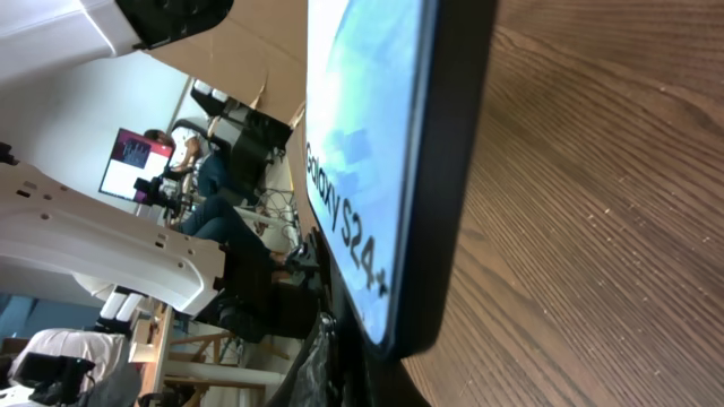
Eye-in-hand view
From the camera, how far is the surface at (471, 388) (cm)? Answer: 29
How far is the surface at (471, 388) from the surface at (175, 104) (cm)? Answer: 413
distance from the surface at (65, 124) to the surface at (181, 97) (cm)? Answer: 105
Find the distance between the surface at (119, 138) and the camera. Measure in cm. Answer: 275
If I'm looking through this camera, how far away is the surface at (175, 104) (cm)? Answer: 374
